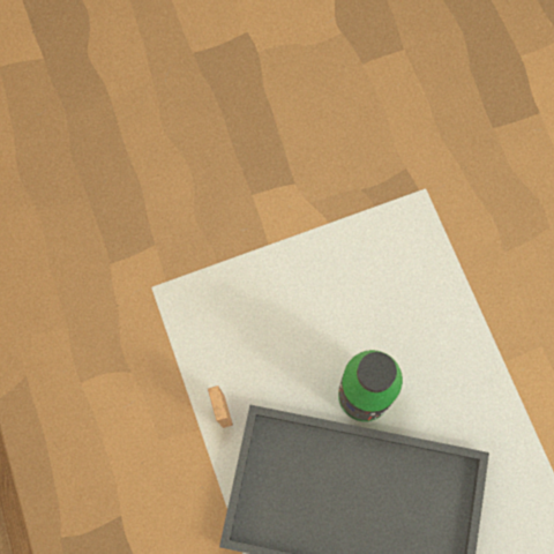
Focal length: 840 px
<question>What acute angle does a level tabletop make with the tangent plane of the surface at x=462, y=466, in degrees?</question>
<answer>0</answer>
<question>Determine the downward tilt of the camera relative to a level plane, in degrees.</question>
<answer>74</answer>
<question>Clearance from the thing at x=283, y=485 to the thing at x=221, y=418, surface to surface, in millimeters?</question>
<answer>12</answer>
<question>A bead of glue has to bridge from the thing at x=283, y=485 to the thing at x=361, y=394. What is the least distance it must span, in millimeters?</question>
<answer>7</answer>
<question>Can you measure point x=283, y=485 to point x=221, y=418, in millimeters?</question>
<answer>93</answer>
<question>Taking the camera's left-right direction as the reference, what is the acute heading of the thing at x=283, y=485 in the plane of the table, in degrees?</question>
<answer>12</answer>
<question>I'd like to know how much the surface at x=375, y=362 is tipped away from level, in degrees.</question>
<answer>0</answer>
